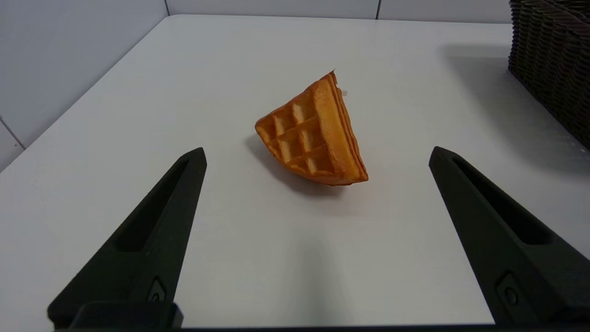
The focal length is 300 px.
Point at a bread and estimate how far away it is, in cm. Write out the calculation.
Location: (315, 133)
Endpoints: (269, 151), (351, 125)
Apparent size = sqrt((351 - 269)^2 + (151 - 125)^2) = 86 px
Actual size: about 7.0 cm
Depth = focal length * actual size / apparent size = 300 * 7.0 / 86 = 24.4 cm
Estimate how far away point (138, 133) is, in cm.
30.3
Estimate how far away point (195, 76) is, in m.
0.397
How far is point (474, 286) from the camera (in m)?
0.185
